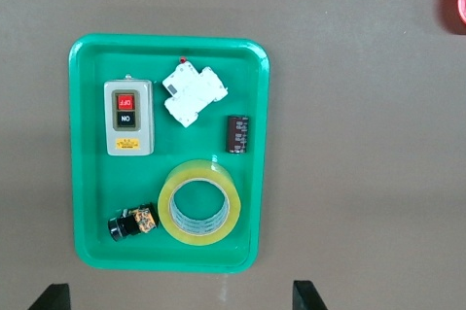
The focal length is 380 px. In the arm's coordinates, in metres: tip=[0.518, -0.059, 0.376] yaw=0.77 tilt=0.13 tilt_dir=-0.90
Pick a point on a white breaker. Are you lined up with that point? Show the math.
White breaker: at (195, 89)
Going straight down, the gripper lands at: (203, 134)
Gap right in the picture ≈ -0.009 m
Gap up in the picture ≈ 0.064 m
Picture right, in the arm's axes = (cos(yaw), sin(yaw)) = (cos(0.77), sin(0.77)) = (0.718, 0.696)
Picture up, in the arm's axes = (-sin(yaw), cos(yaw)) = (-0.696, 0.718)
Move = gap right · picture right + gap up · picture up = -0.009 · (0.718, 0.696) + 0.064 · (-0.696, 0.718) = (-0.051, 0.040) m
Target = tip + move = (0.518, -0.059) + (-0.051, 0.040) = (0.467, -0.019) m
Distance to move = √((-0.051)² + 0.040²) = 0.065 m
Lined up (within 0.02 m)? 0.065 ≥ 0.02, so no
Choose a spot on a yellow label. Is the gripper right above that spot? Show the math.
Yellow label: at (123, 143)
Going straight down, the gripper lands at: (203, 134)
Gap right in the picture ≈ -0.103 m
Gap up in the picture ≈ -0.001 m
Picture right, in the arm's axes = (cos(yaw), sin(yaw)) = (cos(0.77), sin(0.77)) = (0.718, 0.696)
Picture up, in the arm's axes = (-sin(yaw), cos(yaw)) = (-0.696, 0.718)
Move = gap right · picture right + gap up · picture up = -0.103 · (0.718, 0.696) + (-0.001) · (-0.696, 0.718) = (-0.073, -0.072) m
Target = tip + move = (0.518, -0.059) + (-0.073, -0.072) = (0.445, -0.131) m
Distance to move = √((-0.073)² + (-0.072)²) = 0.103 m
Lined up (within 0.02 m)? 0.103 ≥ 0.02, so no
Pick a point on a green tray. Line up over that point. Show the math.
Green tray: at (110, 184)
Going straight down, the gripper lands at: (203, 134)
Gap right in the picture ≈ -0.138 m
Gap up in the picture ≈ -0.071 m
Picture right, in the arm's axes = (cos(yaw), sin(yaw)) = (cos(0.77), sin(0.77)) = (0.718, 0.696)
Picture up, in the arm's axes = (-sin(yaw), cos(yaw)) = (-0.696, 0.718)
Move = gap right · picture right + gap up · picture up = -0.138 · (0.718, 0.696) + (-0.071) · (-0.696, 0.718) = (-0.050, -0.147) m
Target = tip + move = (0.518, -0.059) + (-0.050, -0.147) = (0.468, -0.206) m
Distance to move = √((-0.050)² + (-0.147)²) = 0.155 m
Lined up to begin with (within 0.02 m)? 0.155 ≥ 0.02, so no
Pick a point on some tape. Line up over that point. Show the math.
Tape: at (198, 232)
Going straight down, the gripper lands at: (203, 134)
Gap right in the picture ≈ -0.009 m
Gap up in the picture ≈ -0.130 m
Picture right, in the arm's axes = (cos(yaw), sin(yaw)) = (cos(0.77), sin(0.77)) = (0.718, 0.696)
Picture up, in the arm's axes = (-sin(yaw), cos(yaw)) = (-0.696, 0.718)
Move = gap right · picture right + gap up · picture up = -0.009 · (0.718, 0.696) + (-0.130) · (-0.696, 0.718) = (0.084, -0.100) m
Target = tip + move = (0.518, -0.059) + (0.084, -0.100) = (0.602, -0.159) m
Distance to move = √(0.084² + (-0.100)²) = 0.131 m
Lined up to begin with (within 0.02 m)? 0.131 ≥ 0.02, so no
